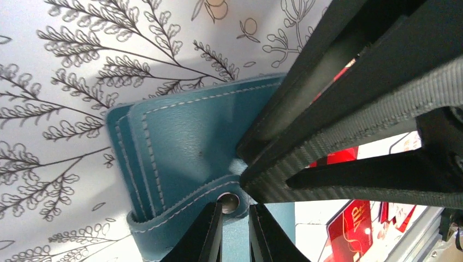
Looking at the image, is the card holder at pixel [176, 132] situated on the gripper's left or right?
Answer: The answer is left.
